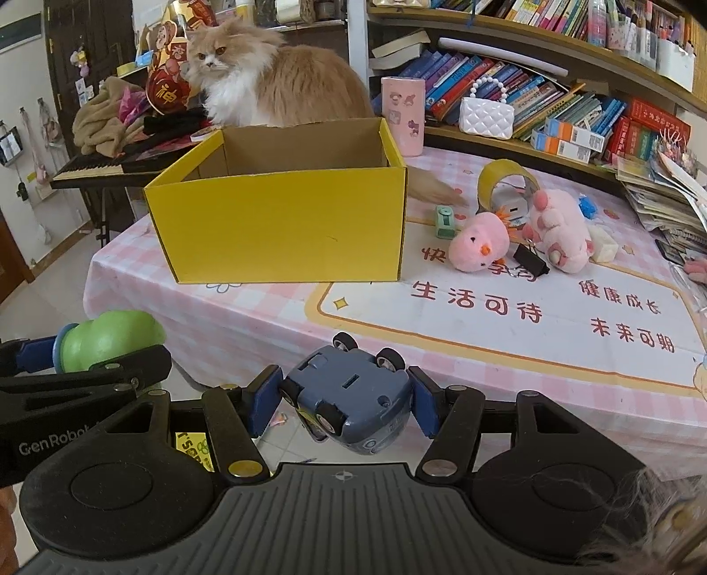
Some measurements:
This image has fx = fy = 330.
Depth estimate for the surface at (x=144, y=53), please.
91.5 cm
Depth reading at the surface at (x=365, y=324)?
28.4 cm
Camera distance of the surface at (x=455, y=328)?
27.7 cm
Given the surface at (x=145, y=182) and the surface at (x=139, y=253), return the one farther from the camera.
the surface at (x=145, y=182)
depth of the surface at (x=480, y=304)
29.7 cm
Please tell me the depth of the surface at (x=333, y=208) as seen from the camera.
27.6 cm
